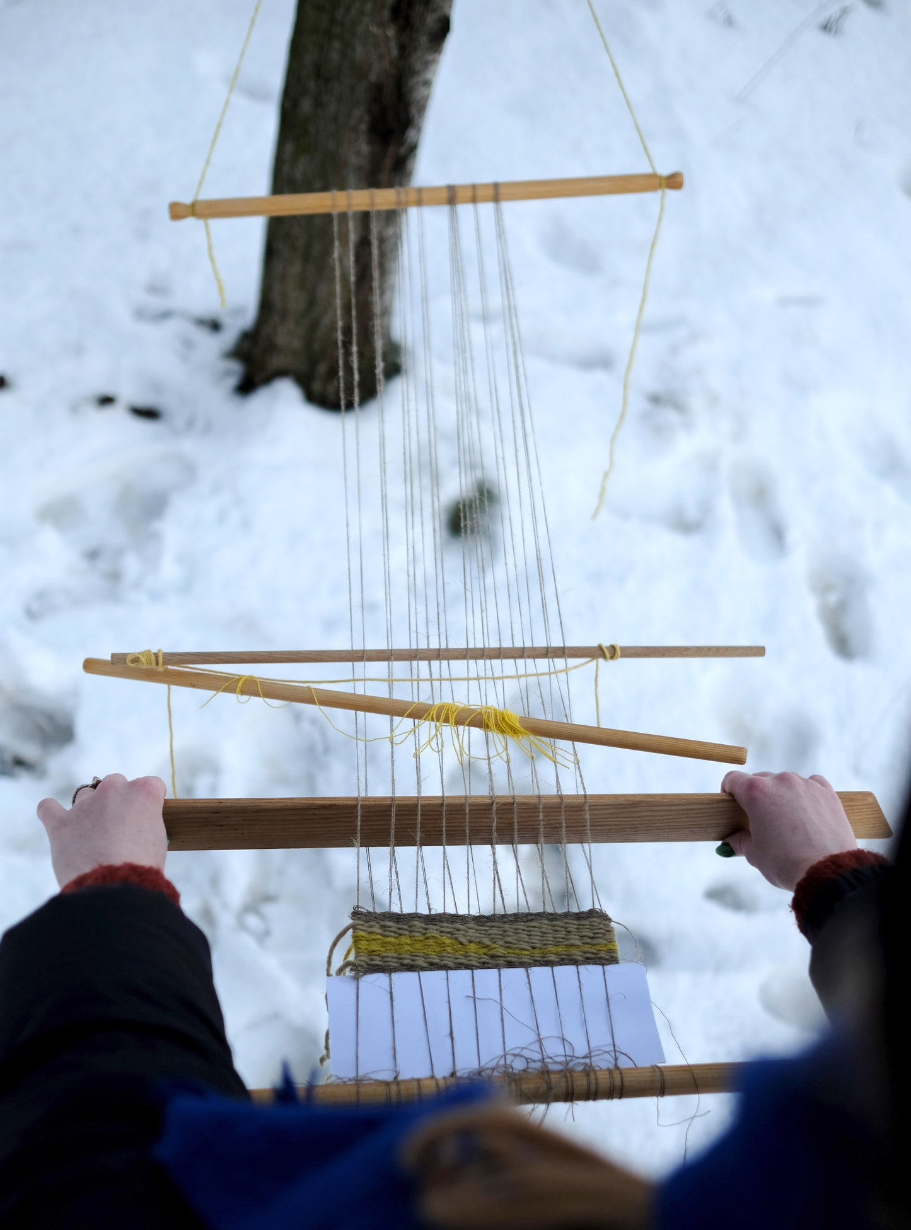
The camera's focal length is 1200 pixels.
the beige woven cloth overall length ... 0.192 m.
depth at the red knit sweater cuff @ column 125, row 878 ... 0.754 m.
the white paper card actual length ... 0.225 m.
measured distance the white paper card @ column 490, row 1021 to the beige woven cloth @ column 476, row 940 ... 0.062 m.
